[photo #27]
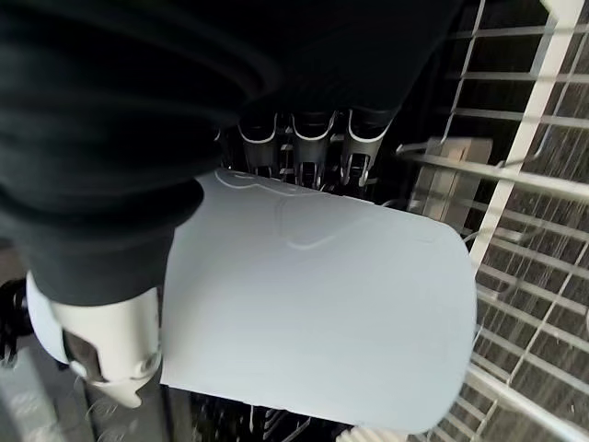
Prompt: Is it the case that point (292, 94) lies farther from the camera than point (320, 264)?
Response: no

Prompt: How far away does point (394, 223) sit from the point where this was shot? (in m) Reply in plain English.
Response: Point (394, 223) sits 0.110 m from the camera.

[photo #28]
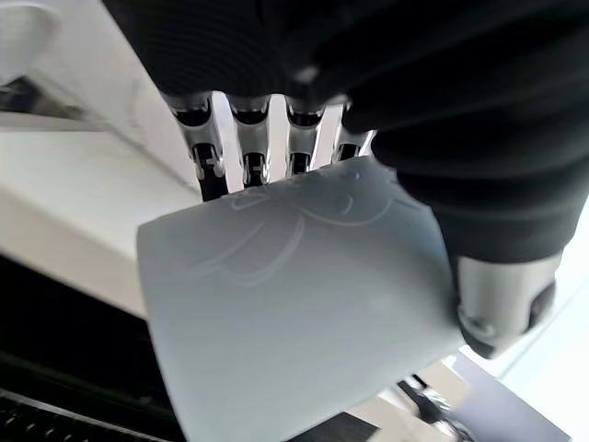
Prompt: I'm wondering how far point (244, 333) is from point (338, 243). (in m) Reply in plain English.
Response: Measured point to point, point (338, 243) and point (244, 333) are 0.040 m apart.

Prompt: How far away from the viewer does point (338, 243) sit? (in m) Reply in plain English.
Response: Point (338, 243) appears at a camera distance of 0.095 m.

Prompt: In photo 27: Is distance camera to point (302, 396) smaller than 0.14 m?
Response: yes

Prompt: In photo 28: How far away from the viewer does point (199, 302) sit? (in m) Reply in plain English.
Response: The distance from the camera to point (199, 302) comes out to 0.086 m.

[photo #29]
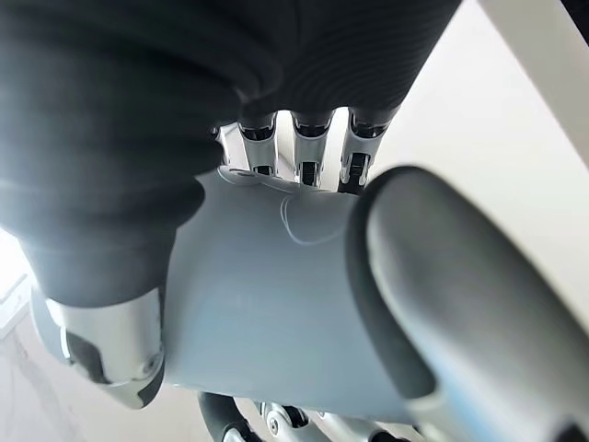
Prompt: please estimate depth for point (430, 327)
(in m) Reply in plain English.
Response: Along the camera's viewing axis, point (430, 327) is 0.090 m out.

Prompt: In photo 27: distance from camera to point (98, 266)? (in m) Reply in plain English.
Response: Looking through the camera, point (98, 266) is about 0.062 m away.

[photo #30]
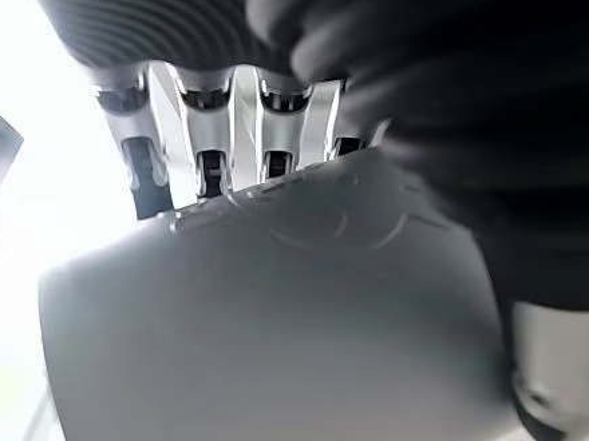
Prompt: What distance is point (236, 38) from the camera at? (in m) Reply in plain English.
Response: Along the camera's viewing axis, point (236, 38) is 0.084 m out.

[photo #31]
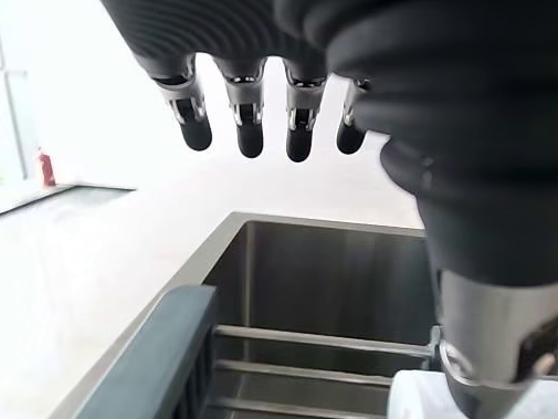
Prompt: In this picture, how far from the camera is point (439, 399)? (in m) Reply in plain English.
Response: The depth at point (439, 399) is 0.130 m.

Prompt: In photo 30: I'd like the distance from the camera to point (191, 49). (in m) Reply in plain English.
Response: Point (191, 49) lies at roughly 0.087 m from the camera.

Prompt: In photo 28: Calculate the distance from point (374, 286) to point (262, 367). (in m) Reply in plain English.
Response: The straight-line distance between point (374, 286) and point (262, 367) is 0.042 m.

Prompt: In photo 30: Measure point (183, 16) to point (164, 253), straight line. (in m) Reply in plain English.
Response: Taking depth into account, point (183, 16) and point (164, 253) are 0.047 m apart.

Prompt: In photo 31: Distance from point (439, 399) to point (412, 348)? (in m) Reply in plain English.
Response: The direct distance between point (412, 348) and point (439, 399) works out to 0.055 m.

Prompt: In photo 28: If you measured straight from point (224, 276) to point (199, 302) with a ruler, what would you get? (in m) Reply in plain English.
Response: The real-world distance between point (224, 276) and point (199, 302) is approximately 0.010 m.

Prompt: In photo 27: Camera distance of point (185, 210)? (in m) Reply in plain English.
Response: In camera coordinates, point (185, 210) has a depth of 0.065 m.

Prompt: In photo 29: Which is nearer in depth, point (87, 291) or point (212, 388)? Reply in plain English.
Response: Point (87, 291) and point (212, 388) differ in depth, and the closer of them is point (87, 291).

